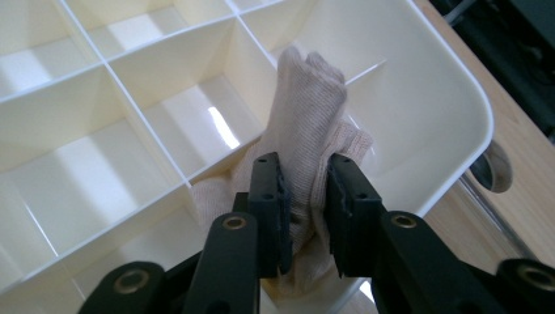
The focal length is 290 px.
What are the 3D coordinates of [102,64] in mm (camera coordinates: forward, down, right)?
(111, -36, -68)

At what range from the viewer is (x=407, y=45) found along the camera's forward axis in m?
0.143

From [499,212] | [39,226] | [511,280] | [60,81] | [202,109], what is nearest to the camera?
[511,280]

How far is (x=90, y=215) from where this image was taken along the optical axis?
0.133 metres

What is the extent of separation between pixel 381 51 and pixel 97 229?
17.0cm

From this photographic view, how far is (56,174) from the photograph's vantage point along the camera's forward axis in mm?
134

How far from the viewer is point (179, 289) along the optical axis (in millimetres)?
64

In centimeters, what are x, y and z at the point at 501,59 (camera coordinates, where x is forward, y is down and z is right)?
(141.8, -49.0, 113.0)

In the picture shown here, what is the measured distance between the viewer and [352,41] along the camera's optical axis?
0.545 ft

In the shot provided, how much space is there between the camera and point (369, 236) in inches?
2.93

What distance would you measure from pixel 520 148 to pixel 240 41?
0.258 metres

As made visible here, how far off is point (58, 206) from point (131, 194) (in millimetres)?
31

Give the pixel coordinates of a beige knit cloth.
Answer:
[308, 123]

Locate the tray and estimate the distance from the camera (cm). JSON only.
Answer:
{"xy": [457, 104], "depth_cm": 13.6}

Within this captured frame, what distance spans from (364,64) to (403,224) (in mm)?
123

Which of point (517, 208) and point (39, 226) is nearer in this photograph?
point (39, 226)

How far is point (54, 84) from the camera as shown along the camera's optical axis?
10.6 centimetres

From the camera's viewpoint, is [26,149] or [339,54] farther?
[339,54]

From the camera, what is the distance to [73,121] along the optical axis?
0.129 meters
